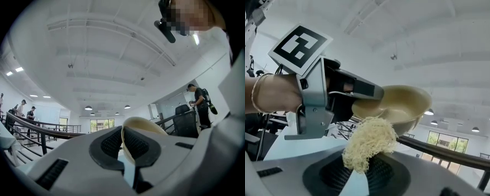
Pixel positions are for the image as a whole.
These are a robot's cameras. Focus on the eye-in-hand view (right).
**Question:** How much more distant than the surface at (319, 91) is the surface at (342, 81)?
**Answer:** ~3.0 centimetres

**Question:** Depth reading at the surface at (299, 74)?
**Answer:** ~8.6 centimetres

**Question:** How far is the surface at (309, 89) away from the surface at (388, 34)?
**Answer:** ~311.1 centimetres

